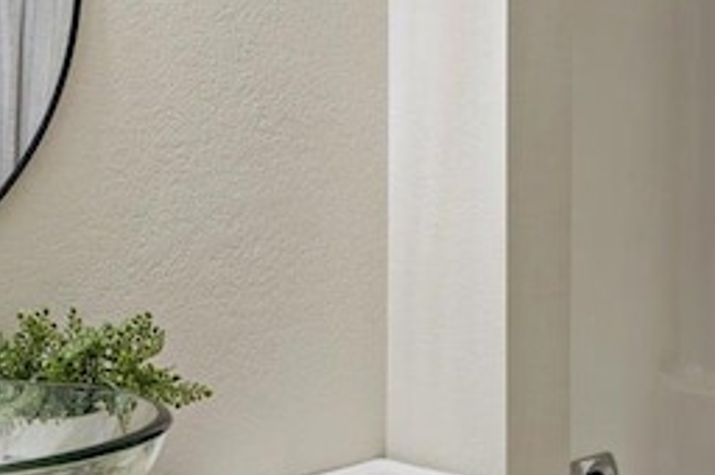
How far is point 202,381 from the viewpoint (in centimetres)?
165

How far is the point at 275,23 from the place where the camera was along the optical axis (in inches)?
68.1

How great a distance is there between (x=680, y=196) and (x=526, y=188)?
1070 millimetres

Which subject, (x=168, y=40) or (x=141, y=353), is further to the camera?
(x=168, y=40)

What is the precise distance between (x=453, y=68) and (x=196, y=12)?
17.9 inches

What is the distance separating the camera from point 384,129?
1939mm

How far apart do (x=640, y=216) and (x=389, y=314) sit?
3.08 ft

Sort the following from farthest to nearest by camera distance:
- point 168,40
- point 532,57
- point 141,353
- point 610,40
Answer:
point 610,40, point 532,57, point 168,40, point 141,353

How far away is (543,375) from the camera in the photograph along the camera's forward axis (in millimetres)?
1913

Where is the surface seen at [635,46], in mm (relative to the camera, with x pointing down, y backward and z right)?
(-425, -2631, 612)

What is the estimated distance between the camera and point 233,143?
167 cm

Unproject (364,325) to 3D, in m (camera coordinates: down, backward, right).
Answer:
(0.14, -1.92, 0.01)

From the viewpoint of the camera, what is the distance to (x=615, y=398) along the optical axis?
2597 mm

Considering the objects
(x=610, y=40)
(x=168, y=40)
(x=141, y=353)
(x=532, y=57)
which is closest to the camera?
(x=141, y=353)

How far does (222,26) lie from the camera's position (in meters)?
1.65

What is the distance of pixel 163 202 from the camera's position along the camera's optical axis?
1.58m

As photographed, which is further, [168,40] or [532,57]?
[532,57]

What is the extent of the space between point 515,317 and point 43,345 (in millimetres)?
803

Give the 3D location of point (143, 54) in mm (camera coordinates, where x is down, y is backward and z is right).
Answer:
(-246, -1551, -287)

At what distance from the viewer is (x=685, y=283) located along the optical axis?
9.24ft

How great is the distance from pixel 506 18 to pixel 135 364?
854 mm

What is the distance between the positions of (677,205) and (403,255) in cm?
110

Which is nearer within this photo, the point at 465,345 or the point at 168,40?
the point at 168,40
